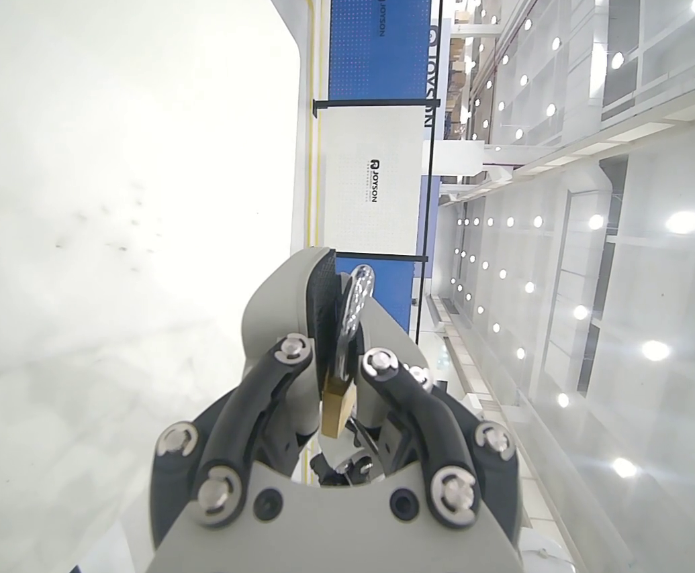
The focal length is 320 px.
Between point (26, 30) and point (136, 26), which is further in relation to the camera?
point (136, 26)

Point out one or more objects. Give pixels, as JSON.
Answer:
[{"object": "silver shackle", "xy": [354, 303]}]

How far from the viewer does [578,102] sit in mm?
6121

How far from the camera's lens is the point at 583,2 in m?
5.536

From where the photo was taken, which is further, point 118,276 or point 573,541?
point 573,541

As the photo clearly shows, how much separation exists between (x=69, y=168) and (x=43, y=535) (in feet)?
0.865

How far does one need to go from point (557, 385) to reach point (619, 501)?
2317 millimetres

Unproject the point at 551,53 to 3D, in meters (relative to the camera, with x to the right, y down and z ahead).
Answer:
(4.354, -4.969, 6.484)

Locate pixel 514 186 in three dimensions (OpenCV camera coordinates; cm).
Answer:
(437.0, -262.1, 829.7)

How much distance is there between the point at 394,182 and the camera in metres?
3.038

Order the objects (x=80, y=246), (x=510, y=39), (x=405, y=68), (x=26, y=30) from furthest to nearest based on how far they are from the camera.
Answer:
(x=510, y=39) → (x=405, y=68) → (x=80, y=246) → (x=26, y=30)

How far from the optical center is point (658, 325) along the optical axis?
16.774 feet

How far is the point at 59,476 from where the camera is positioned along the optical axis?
221 millimetres

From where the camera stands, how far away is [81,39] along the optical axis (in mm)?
190

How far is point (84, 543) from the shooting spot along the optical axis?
0.815 feet

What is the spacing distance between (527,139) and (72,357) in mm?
9321

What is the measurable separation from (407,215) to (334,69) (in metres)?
1.522

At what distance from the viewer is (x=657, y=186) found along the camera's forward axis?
205.03 inches
